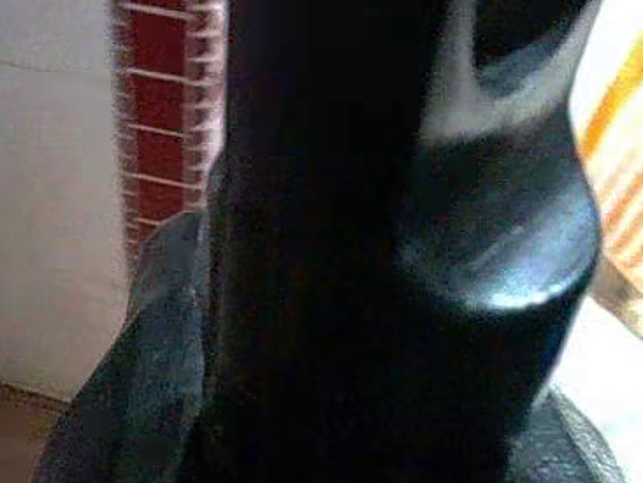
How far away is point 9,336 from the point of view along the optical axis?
821 millimetres

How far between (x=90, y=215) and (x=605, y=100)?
2.542 feet

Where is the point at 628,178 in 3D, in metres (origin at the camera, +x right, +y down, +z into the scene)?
(0.435, -0.091, 1.063)

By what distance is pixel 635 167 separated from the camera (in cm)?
105.3

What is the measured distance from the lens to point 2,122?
1.894ft

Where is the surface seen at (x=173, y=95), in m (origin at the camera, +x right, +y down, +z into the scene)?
(-0.107, -0.105, 0.507)

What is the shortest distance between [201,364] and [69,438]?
0.013 meters

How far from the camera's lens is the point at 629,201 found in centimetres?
107.0

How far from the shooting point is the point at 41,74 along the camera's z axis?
533mm

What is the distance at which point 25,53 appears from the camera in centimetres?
52.2

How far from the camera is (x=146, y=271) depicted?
0.078m

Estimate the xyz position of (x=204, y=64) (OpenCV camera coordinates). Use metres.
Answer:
(-0.080, -0.121, 0.484)

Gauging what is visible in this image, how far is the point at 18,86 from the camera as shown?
1.794 ft

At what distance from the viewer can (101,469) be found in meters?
0.057

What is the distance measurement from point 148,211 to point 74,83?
0.124 metres
